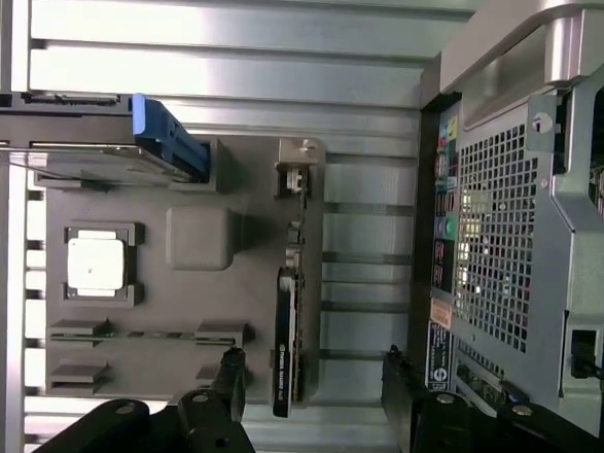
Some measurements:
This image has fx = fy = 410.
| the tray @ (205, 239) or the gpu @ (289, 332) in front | The tray |
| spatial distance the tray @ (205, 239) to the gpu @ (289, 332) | 9.6 cm |
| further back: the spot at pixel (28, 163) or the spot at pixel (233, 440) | The spot at pixel (28, 163) |
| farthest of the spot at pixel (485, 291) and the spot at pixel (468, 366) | The spot at pixel (468, 366) |
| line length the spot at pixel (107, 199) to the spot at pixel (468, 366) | 29.5 cm |
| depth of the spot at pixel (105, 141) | 17.0 cm |
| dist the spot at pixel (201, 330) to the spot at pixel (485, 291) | 19.9 cm |
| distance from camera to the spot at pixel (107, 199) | 31.7 cm |
